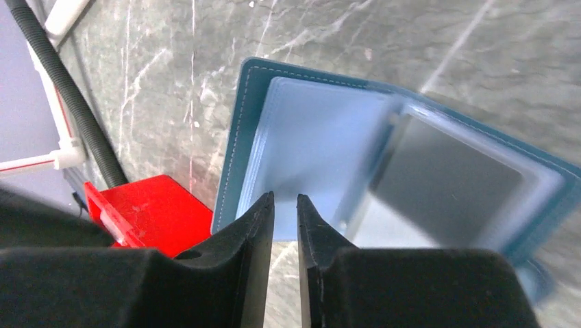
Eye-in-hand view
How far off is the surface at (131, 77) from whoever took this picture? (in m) About 0.344 m.
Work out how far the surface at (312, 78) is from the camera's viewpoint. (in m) It's 0.126 m away.
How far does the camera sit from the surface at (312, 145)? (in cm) I'd say 13.8 cm.
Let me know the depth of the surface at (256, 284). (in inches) Roughly 3.5 in.
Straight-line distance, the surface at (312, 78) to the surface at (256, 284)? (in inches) roughly 3.3 in
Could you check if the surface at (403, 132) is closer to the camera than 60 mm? No
